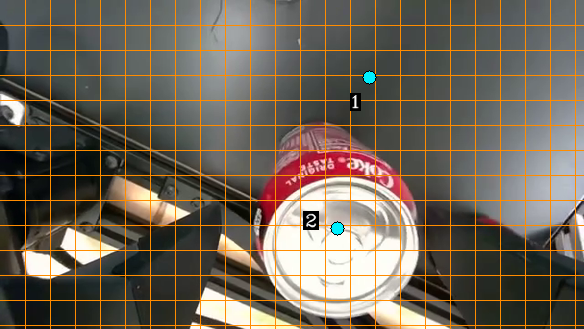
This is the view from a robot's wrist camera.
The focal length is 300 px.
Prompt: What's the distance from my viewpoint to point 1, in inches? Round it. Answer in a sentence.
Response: I'd say 8 in.

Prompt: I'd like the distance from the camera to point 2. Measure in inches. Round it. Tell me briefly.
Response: Approximately 4 in.

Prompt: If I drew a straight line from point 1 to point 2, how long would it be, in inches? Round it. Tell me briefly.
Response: Around 6 in, point to point.

